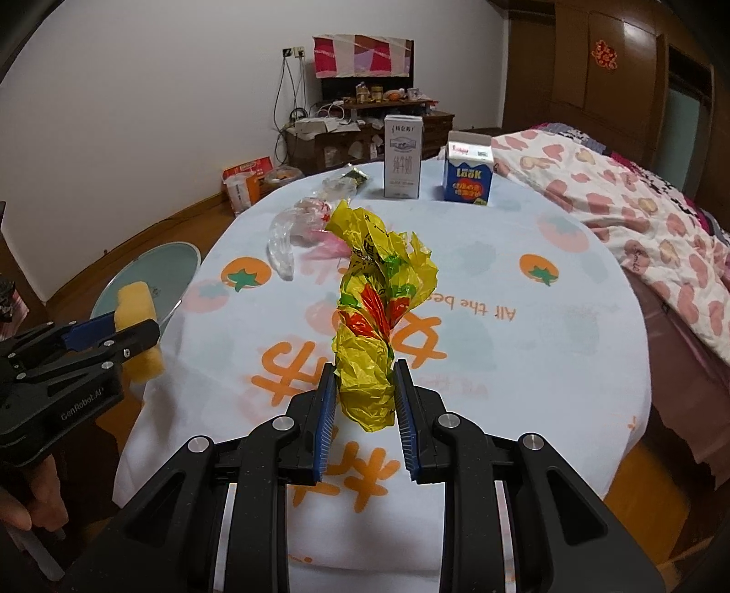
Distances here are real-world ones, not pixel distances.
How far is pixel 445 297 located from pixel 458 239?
4.25 inches

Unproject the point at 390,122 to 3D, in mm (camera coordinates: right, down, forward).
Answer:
(36, -246, 346)

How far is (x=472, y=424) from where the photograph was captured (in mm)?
71

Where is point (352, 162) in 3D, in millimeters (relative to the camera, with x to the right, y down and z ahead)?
(-90, -970, 1883)

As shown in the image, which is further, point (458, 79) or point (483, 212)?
point (458, 79)

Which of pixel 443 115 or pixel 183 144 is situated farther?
pixel 443 115

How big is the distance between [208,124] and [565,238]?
81.51 inches

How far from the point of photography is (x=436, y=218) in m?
0.376

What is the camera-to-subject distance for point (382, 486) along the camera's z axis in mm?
142

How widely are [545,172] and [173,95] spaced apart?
208.8 centimetres

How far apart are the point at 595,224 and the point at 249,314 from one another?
2.963ft

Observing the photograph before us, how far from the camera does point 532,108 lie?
2.659 m

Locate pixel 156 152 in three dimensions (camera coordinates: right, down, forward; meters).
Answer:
(-1.389, -0.975, 1.325)

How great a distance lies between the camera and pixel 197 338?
0.771 ft

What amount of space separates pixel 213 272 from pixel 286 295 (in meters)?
0.108

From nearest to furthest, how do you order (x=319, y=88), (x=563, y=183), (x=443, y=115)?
(x=563, y=183)
(x=319, y=88)
(x=443, y=115)

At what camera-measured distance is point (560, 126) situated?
53.14 inches

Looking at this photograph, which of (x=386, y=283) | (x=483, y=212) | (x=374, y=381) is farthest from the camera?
(x=483, y=212)

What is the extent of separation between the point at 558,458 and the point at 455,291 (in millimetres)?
235

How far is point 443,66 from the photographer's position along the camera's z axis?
220.0 centimetres

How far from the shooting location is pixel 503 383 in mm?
201

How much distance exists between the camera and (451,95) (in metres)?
2.526

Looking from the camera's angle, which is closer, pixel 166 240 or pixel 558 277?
pixel 558 277
